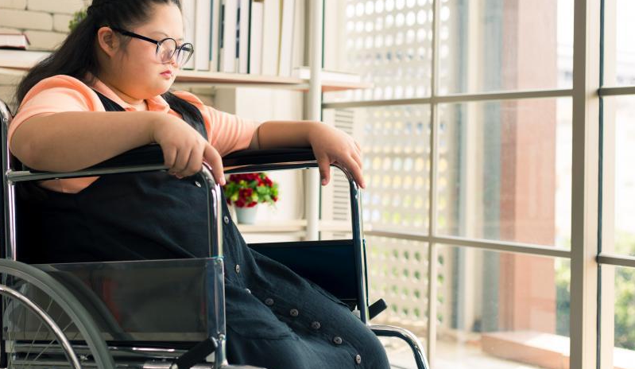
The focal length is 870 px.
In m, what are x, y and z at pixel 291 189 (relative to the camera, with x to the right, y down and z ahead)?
(-0.10, 0.02, 3.20)

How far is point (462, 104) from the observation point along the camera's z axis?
2.85 metres

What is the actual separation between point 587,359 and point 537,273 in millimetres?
469

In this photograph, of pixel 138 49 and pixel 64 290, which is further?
pixel 138 49

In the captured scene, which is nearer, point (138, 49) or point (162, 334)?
point (162, 334)

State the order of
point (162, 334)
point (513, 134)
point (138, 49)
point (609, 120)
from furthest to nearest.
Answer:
point (513, 134) → point (609, 120) → point (138, 49) → point (162, 334)

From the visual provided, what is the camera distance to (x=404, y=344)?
3.15 metres

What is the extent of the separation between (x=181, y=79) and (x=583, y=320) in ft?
4.32

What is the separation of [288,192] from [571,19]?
120 cm

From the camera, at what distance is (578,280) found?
2272 mm

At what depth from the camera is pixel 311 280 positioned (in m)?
1.54

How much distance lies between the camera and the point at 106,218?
4.27 feet

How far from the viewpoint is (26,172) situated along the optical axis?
129 centimetres

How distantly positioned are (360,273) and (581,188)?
0.99 meters

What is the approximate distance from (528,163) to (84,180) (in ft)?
6.01

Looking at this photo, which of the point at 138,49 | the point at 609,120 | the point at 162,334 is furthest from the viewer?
the point at 609,120

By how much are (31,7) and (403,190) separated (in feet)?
4.63

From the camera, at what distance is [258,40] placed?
260 cm

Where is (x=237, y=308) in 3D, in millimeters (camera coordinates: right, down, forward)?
(-117, 181, 1262)

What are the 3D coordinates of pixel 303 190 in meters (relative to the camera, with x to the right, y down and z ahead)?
(-0.05, 0.02, 3.21)

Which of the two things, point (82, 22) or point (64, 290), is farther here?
point (82, 22)

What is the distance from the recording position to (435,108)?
277cm

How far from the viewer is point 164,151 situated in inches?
44.1
